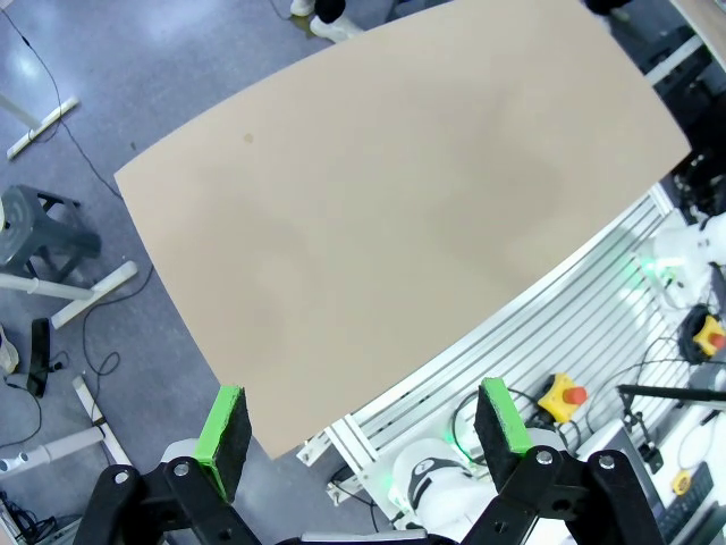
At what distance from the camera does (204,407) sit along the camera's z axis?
4.833ft

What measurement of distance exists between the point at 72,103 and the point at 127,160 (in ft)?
1.792

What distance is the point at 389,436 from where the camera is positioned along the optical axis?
776 mm

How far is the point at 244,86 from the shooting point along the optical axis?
5.394ft

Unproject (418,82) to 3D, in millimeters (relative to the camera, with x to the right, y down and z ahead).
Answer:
(108, -382, 733)

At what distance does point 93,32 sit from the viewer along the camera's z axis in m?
1.661

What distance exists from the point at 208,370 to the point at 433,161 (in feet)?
3.965

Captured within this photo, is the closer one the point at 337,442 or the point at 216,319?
the point at 216,319

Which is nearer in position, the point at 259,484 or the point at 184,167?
the point at 184,167

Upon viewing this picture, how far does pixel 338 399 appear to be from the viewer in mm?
644

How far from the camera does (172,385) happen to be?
1474 mm

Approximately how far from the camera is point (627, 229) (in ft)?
2.875

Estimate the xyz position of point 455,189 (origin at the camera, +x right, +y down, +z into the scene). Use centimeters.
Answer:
(16.5, -16.0, 70.7)

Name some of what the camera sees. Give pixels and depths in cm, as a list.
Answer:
- beige table (396, 216): 69.2 cm

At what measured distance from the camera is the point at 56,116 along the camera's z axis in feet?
5.070

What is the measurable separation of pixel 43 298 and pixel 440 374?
5.719 feet

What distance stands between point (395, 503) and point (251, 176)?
66.4 cm

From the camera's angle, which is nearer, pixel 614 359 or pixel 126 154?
pixel 614 359
